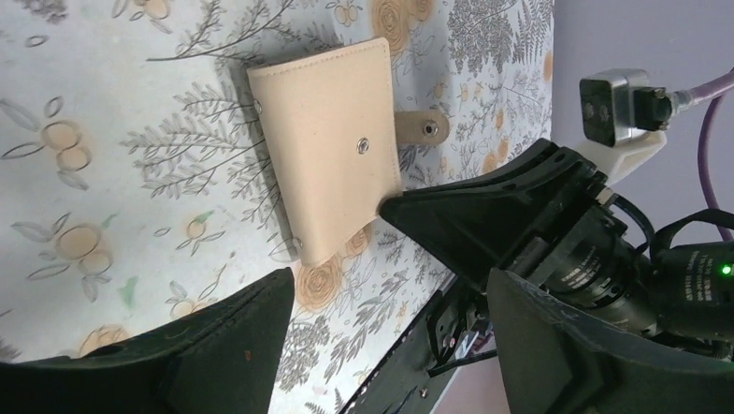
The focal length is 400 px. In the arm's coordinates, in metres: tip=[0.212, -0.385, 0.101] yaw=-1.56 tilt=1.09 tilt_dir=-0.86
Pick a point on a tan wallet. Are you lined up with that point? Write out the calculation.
Tan wallet: pixel (323, 94)
Spot straight below the gripper: (242, 240)
Error right in the picture ~ 0.031 m
Error up in the picture ~ 0.069 m
Picture right, in the arm's axes = (cos(yaw), sin(yaw)) = (cos(-1.56), sin(-1.56)) = (0.011, -1.000)
Picture up, in the arm's axes = (-sin(yaw), cos(yaw)) = (1.000, 0.011)
Move = error right * picture right + error up * picture up = 0.031 * (0.011, -1.000) + 0.069 * (1.000, 0.011) = (0.069, -0.030) m
New position = tip + move = (0.212, -0.385) + (0.069, -0.030) = (0.281, -0.415) m
Distance to move = sqrt(0.069**2 + (-0.030)**2) = 0.075 m
Lined up (within 0.02 m)? 0.075 >= 0.02, so no
